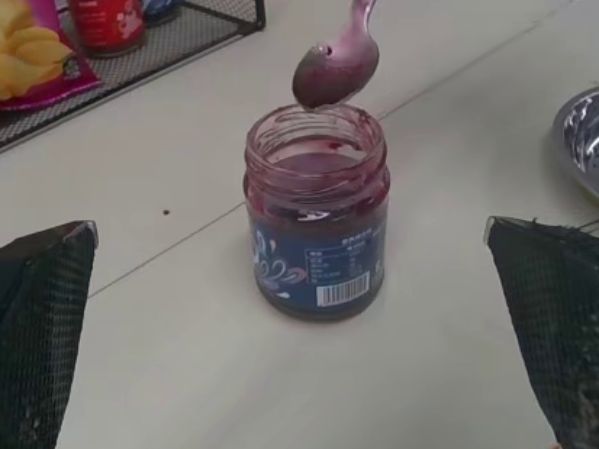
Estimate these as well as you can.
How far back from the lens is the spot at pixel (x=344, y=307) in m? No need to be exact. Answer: approx. 0.24 m
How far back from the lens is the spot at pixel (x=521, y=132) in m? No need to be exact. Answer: approx. 0.34 m
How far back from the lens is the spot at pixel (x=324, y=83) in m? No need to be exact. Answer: approx. 0.22 m
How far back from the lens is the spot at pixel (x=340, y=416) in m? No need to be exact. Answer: approx. 0.22 m
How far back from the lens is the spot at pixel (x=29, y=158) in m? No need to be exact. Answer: approx. 0.35 m
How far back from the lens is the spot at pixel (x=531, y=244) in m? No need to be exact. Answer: approx. 0.09 m
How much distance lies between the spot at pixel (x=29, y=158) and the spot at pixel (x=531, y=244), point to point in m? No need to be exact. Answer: approx. 0.34 m
